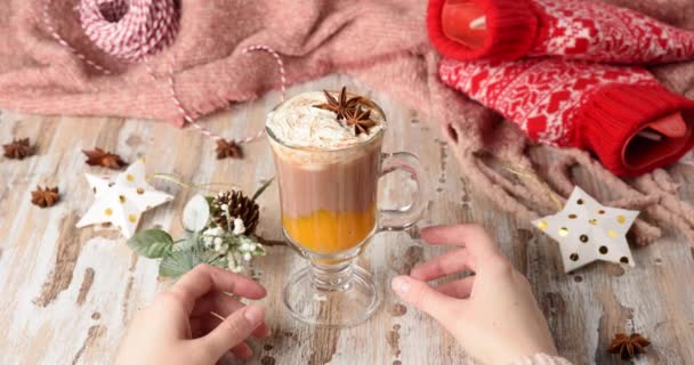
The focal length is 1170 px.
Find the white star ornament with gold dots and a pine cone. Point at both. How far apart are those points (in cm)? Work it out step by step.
White star ornament with gold dots: pixel (589, 232), depth: about 85.2 cm
Pine cone: pixel (235, 211), depth: about 84.9 cm
Difference in the image plane: about 25.7 cm
Depth difference = 85.2 - 84.9 = 0.3 cm
Straight-line distance = sqrt(difference in the image plane^2 + depth difference^2) = sqrt(25.7^2 + 0.3^2) = 25.7 cm
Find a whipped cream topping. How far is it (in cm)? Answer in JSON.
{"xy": [316, 123], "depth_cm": 74.3}
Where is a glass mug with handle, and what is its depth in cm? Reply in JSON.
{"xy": [335, 204], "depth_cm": 76.7}
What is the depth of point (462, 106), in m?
0.985
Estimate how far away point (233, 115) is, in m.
1.006
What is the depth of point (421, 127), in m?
0.992
